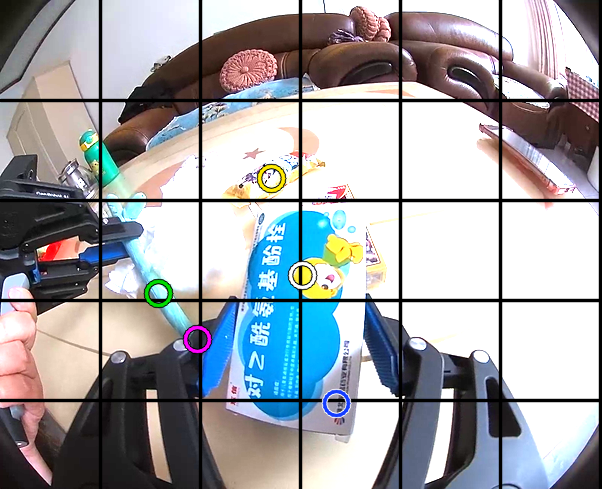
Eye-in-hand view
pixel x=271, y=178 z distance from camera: 211 mm
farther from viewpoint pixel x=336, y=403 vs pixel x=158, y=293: pixel x=158, y=293
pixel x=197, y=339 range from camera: 79 mm
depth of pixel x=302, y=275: 103 mm
